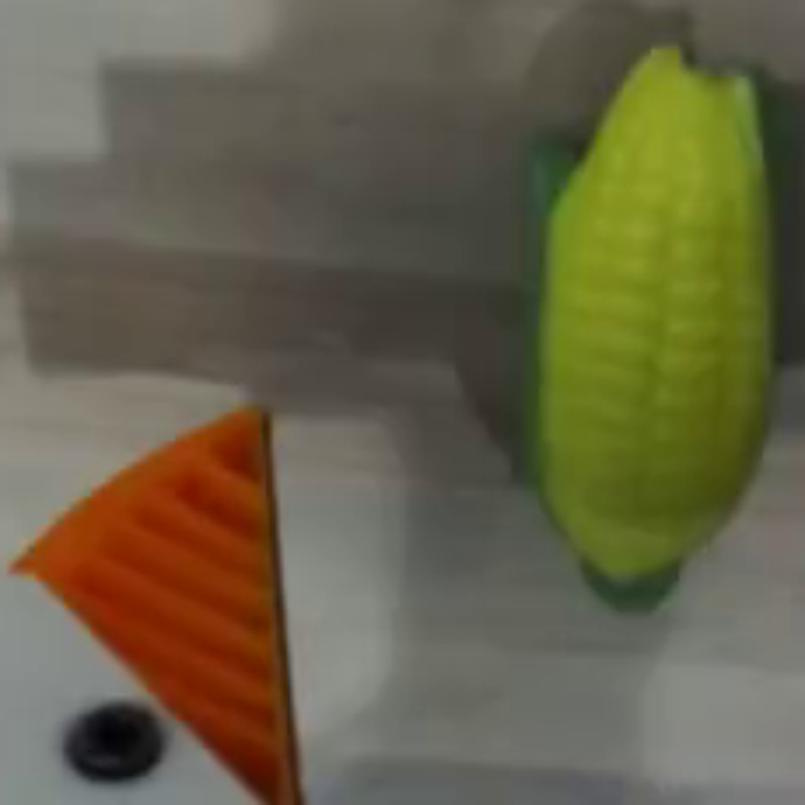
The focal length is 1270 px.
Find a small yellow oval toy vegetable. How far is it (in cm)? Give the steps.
Location: (649, 400)
Edges: (536, 325), (767, 332)
Size in the image = sqrt((767 - 536)^2 + (332 - 325)^2) = 231 px
Physical size ≈ 3.0 cm
Distance = focal length * physical size / size in the image = 1270 * 3.0 / 231 = 16.5 cm
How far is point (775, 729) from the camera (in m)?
0.26
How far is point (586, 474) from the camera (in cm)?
18.5
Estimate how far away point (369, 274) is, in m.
0.20
